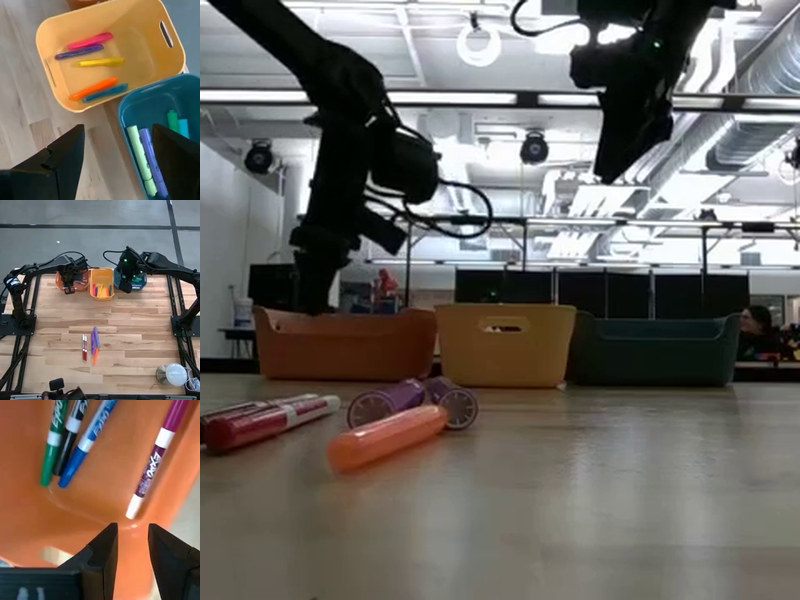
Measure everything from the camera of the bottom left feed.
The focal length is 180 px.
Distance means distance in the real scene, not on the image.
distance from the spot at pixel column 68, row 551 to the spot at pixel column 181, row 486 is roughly 11.3 cm
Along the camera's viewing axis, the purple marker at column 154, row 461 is 14.6 cm out.
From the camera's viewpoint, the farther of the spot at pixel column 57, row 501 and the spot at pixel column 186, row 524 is the spot at pixel column 57, row 501.
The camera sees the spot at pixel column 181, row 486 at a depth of 11.8 cm.
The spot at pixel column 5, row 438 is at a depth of 13.9 cm.
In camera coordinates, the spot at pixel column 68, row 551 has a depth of 16.8 cm.
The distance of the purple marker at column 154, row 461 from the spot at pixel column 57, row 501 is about 11.3 cm.
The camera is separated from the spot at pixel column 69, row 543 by 17.6 cm.
